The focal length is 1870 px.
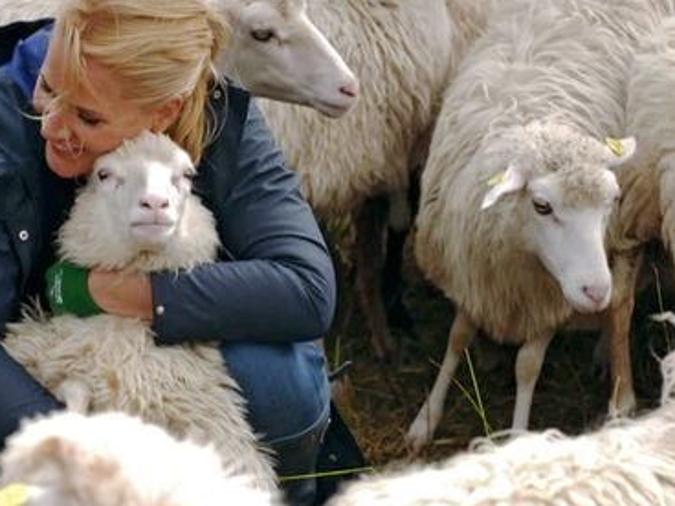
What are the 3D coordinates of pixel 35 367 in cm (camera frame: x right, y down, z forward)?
(-55, 21, 339)

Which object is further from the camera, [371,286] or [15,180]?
[371,286]

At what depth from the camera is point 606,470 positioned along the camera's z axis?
9.47 ft

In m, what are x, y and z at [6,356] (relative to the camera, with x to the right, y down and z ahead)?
(-0.59, 0.19, 3.34)

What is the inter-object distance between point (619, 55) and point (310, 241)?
1604 mm

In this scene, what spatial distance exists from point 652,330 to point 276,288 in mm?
2137

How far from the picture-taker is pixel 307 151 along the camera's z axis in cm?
489

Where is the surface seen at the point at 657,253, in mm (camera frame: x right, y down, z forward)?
(858, 3, 5018)

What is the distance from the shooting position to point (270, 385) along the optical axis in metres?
3.45

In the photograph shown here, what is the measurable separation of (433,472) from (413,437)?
6.03 feet

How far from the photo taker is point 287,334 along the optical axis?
3.48 m

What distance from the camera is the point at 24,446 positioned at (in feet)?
7.80

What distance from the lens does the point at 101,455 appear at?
2332 millimetres

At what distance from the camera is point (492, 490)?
9.16ft

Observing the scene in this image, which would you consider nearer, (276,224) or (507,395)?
(276,224)

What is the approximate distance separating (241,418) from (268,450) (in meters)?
0.11

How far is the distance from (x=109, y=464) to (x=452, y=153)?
2506 millimetres

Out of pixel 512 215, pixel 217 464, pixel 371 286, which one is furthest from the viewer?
pixel 371 286

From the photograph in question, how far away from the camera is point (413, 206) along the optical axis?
5.57 meters

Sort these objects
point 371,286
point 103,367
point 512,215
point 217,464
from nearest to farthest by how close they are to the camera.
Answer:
point 217,464 → point 103,367 → point 512,215 → point 371,286

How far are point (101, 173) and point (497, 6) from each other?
2373 mm

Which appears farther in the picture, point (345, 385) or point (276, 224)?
point (345, 385)

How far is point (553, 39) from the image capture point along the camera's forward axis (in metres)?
4.92
